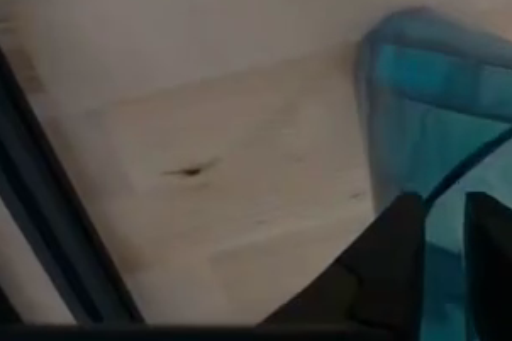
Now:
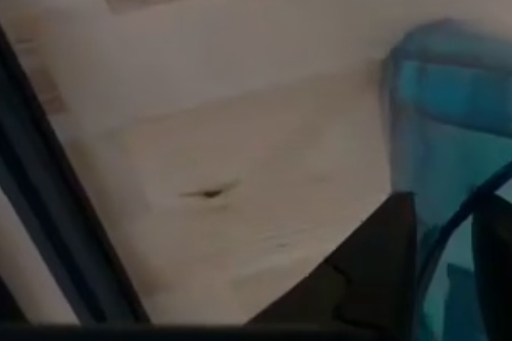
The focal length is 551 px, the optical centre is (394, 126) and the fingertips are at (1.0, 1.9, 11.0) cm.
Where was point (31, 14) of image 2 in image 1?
out of view
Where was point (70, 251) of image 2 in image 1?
[53, 233]
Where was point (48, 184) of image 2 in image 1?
[29, 164]
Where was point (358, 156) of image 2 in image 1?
[334, 135]
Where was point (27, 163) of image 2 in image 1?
[9, 144]
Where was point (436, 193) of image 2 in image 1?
[412, 169]
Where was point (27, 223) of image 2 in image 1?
[10, 205]
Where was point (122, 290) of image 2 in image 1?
[105, 271]
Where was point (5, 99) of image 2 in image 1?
out of view
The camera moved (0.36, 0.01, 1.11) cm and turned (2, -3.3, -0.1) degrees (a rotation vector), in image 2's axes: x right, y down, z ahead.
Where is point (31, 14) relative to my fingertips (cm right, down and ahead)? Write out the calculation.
Same point in image 1: out of view, so can't triangulate
Depth by eye ≈ 22.3 cm
Right of the camera ≈ -14.9 cm
Down from the camera ≈ -4.6 cm
From the fingertips = (right, down, depth) - fingertips = (-14.9, -4.6, 22.3) - (1.0, 1.9, 11.0) = (-15.9, -6.5, 11.3) cm
Between the fingers? no
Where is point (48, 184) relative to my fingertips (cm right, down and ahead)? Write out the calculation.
Same point in image 1: (29, 164)
Lens distortion: small
With the camera's turn undone = (29, 164) rotated by (-2, 3.3, 0.1) degrees = (72, 181)
Parallax in x = 72 - 48 = 24 px
Pixels from centre = 72 - 394 = -322 px
Depth = (focal length × move right - pixels from centre × move ahead) / parallax = (551 × 0.36 - (-322) × 1.11) / 24 = (198.36 - (-357.42)) / 24 = 555.78 / 24 = 23.2 cm
Right of the camera ≈ -14.8 cm
Down from the camera ≈ 2.4 cm
From the fingertips = (right, down, depth) - fingertips = (-14.8, 2.4, 23.2) - (1.0, 1.9, 11.0) = (-15.8, 0.5, 12.2) cm
Between the fingers? no
